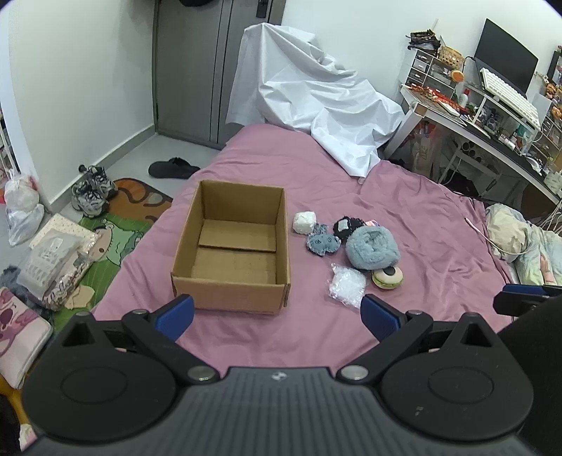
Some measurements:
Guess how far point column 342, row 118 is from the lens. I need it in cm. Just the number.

85.4

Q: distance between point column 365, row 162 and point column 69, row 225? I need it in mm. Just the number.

1254

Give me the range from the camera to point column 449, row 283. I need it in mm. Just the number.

476

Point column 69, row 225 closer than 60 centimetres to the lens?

No.

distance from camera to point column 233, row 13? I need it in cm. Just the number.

95.6

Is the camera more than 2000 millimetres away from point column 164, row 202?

No.

